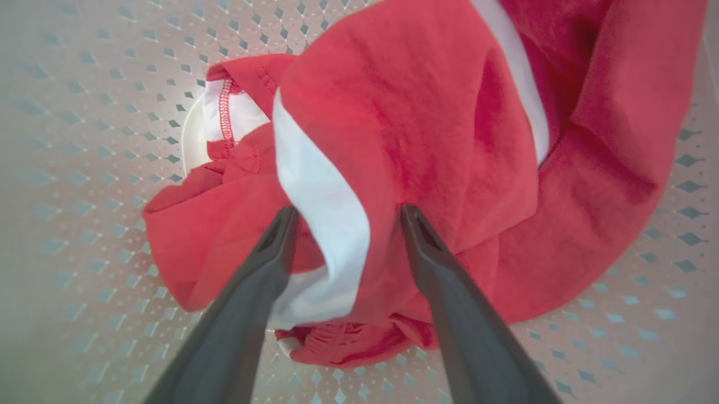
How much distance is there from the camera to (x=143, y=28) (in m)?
0.115

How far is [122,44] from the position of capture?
113 mm

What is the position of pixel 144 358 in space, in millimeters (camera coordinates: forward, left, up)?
(121, 99, -77)

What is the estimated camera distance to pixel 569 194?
0.426 feet

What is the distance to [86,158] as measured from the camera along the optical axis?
0.113 metres

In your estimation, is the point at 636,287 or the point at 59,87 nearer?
the point at 59,87

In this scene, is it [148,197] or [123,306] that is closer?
[123,306]

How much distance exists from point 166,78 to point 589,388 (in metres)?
0.254

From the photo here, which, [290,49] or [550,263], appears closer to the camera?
[550,263]

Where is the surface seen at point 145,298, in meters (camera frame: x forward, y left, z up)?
(0.130, 0.105, -0.051)

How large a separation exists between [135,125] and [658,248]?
27.7cm

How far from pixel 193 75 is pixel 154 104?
2.7 cm

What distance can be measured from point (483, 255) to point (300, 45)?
16.0cm

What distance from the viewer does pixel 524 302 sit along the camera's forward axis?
15.4 cm

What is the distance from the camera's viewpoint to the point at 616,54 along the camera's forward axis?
3.71 inches

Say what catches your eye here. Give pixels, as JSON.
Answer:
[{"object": "clothing", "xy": [421, 139]}]

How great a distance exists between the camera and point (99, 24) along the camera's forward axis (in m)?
0.101

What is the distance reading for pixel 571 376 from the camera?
12.4 cm
